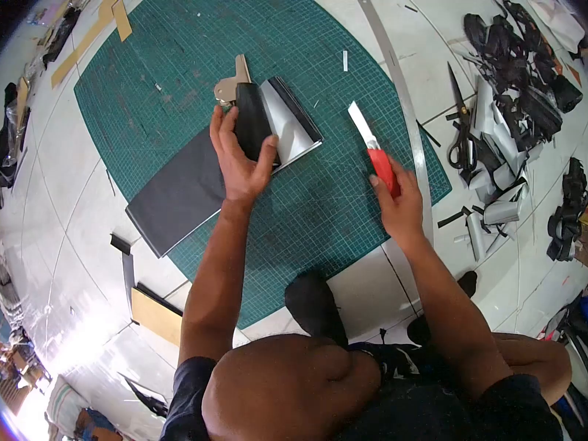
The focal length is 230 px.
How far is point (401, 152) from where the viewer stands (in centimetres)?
38.0

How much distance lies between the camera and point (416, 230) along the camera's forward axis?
31.9 cm

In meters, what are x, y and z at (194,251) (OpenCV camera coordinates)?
(-0.217, 0.066, 0.458)

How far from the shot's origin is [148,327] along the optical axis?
21.34 inches

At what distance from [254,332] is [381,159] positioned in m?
0.483

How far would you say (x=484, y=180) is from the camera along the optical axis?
37.8cm

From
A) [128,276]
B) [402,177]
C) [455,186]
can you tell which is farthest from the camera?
[128,276]

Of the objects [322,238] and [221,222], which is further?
[322,238]

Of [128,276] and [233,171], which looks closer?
[233,171]

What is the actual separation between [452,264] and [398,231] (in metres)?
0.260

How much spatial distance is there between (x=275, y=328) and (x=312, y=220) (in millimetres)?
284

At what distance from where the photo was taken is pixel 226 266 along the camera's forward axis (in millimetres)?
315

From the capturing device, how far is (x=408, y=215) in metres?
0.319

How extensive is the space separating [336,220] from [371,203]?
0.247 feet

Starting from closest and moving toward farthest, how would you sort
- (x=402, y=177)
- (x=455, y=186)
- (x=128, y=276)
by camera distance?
(x=402, y=177), (x=455, y=186), (x=128, y=276)

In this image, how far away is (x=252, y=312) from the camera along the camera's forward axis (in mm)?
492

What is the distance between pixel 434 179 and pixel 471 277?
0.299 m

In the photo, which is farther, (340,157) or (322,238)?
(322,238)

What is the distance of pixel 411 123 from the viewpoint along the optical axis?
1.183ft

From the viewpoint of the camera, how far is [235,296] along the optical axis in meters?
0.325

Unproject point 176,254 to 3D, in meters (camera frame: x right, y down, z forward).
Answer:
(-0.269, 0.075, 0.462)

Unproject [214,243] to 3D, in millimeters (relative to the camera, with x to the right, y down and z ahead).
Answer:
(-121, 35, 326)

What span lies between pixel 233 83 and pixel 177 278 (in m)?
0.444
